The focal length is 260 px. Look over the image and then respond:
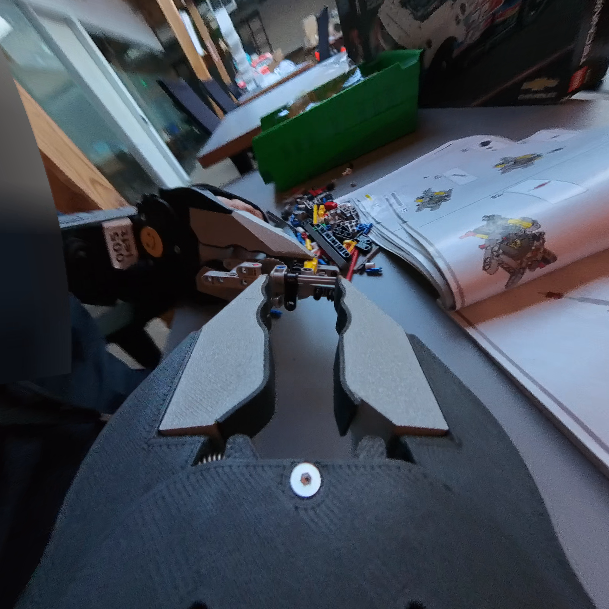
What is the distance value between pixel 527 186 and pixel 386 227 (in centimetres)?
11.5

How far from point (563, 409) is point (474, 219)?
13.2cm

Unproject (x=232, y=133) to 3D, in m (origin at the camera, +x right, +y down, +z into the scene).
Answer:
(-0.217, -0.512, 0.764)

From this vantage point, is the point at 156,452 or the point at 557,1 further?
the point at 557,1

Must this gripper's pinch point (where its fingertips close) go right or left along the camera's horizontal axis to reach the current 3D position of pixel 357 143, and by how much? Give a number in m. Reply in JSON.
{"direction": "right", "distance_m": 0.093}

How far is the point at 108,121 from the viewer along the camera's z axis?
3516 millimetres

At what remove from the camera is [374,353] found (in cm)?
8.5

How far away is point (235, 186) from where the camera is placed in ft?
2.188

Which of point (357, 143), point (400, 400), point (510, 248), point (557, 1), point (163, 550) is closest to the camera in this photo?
point (163, 550)

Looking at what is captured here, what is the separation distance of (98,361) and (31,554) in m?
0.164

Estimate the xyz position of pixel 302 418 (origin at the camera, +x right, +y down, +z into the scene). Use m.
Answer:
(-0.001, 0.081, 0.182)

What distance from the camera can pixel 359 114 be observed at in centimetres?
41.3

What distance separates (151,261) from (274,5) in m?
7.466

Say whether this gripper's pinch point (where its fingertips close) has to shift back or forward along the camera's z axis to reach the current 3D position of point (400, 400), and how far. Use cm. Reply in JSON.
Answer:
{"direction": "back", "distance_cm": 8.3}

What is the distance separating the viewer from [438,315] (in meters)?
0.193

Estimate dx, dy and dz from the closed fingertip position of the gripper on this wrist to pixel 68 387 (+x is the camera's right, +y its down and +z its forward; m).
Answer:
(-0.227, 0.094, 0.094)

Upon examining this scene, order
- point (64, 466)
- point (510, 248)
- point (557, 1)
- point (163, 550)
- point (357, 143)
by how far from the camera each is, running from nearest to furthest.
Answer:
point (163, 550) < point (510, 248) < point (64, 466) < point (557, 1) < point (357, 143)

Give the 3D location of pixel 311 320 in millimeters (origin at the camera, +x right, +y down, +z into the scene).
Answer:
(6, 15, 243)

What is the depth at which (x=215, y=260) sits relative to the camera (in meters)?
0.212

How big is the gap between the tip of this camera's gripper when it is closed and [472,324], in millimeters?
120

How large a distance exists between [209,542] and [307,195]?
44.7 centimetres

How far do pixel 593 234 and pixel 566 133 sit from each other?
0.668ft

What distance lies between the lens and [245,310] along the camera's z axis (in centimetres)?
10.5

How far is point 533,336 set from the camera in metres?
0.153

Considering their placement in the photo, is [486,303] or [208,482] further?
[486,303]

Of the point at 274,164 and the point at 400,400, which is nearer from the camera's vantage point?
the point at 400,400

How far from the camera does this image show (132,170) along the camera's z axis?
4.017m
